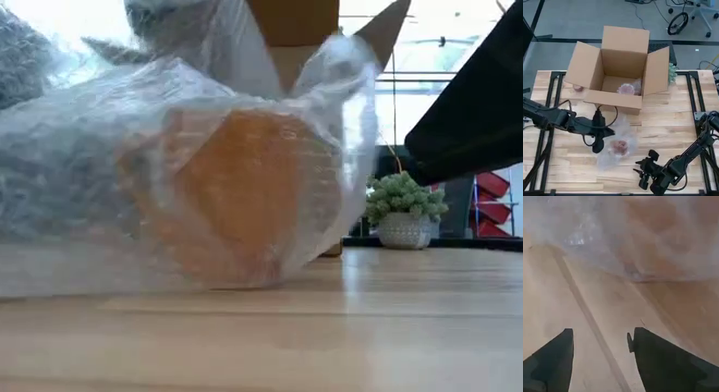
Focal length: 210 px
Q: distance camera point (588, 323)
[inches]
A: About 7.0 in.
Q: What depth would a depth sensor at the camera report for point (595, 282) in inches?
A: About 8.1 in.
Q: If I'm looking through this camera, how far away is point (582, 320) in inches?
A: About 7.1 in.
